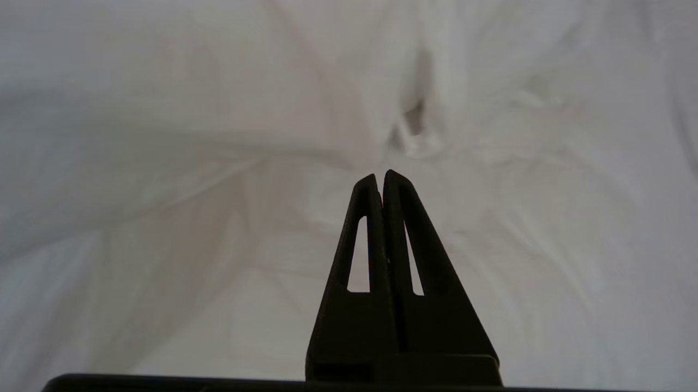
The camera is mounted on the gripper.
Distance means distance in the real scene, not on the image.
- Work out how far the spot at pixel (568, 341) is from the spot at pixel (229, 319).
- Close to 35.4 centimeters.
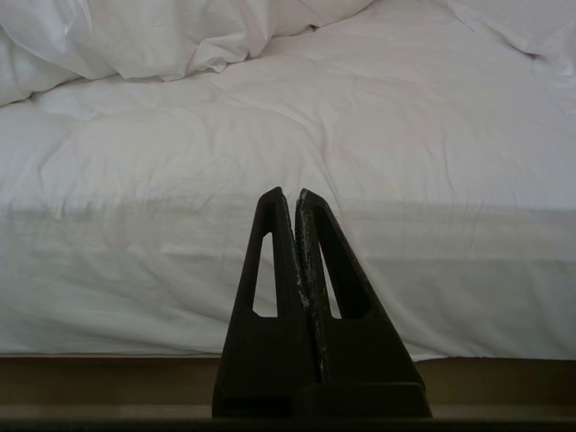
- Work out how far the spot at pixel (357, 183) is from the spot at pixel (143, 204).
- Close to 22.2 centimeters.
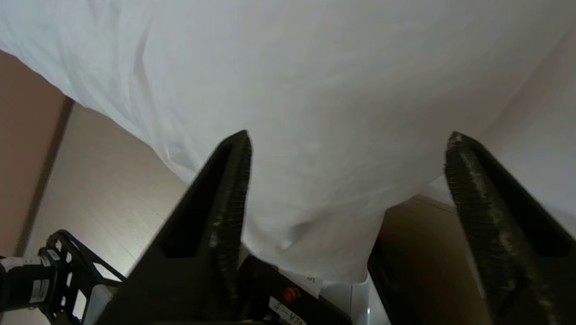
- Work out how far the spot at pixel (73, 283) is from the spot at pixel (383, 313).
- Close to 50.2 centimeters.
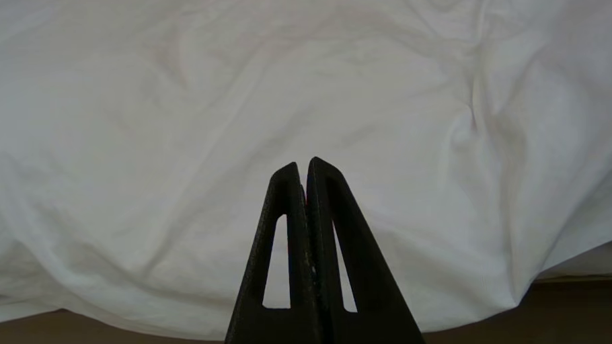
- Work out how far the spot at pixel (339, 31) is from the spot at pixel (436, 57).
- Close to 10.7 centimeters.
